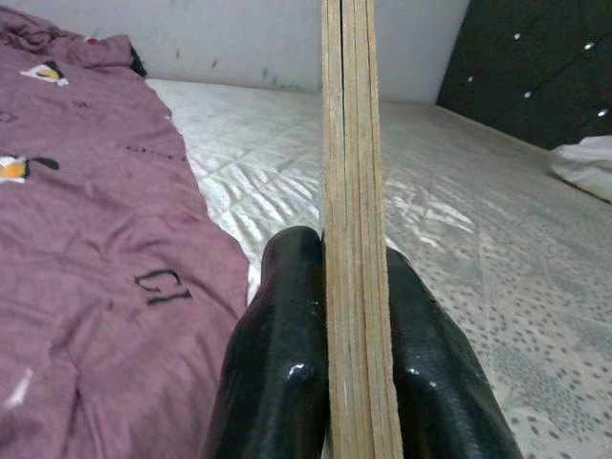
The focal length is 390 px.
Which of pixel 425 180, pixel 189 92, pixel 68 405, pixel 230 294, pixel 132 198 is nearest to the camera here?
pixel 68 405

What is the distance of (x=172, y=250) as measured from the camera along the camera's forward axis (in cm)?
41.0

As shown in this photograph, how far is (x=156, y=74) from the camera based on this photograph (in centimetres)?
123.9

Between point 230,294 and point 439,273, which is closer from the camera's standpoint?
point 230,294

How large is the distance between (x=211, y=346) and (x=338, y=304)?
0.854ft

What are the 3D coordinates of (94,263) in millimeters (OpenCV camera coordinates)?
(-217, 33, 387)

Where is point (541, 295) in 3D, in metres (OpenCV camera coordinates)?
(0.322, 0.089, 0.532)

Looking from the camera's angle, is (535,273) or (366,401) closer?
(366,401)

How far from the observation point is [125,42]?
42.02 inches

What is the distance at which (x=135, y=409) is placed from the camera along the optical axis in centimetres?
22.5

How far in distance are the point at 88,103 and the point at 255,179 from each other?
0.407 m

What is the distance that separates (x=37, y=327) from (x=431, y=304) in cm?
34.0

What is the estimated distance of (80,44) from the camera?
41.00 inches

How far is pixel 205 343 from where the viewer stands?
294 millimetres

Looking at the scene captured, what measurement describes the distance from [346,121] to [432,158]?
1.031 meters

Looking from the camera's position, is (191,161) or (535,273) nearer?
(535,273)

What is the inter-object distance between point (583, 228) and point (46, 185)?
0.963m

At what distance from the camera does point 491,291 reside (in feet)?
1.693

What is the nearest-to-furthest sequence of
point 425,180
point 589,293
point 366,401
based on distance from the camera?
1. point 366,401
2. point 589,293
3. point 425,180

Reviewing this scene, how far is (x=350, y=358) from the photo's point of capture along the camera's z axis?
0.197ft

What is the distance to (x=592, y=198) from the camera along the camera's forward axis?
39.73 inches

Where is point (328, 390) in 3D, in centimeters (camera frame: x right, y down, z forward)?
(0.3, 2.5, 6.0)

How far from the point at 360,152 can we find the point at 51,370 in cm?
28.8
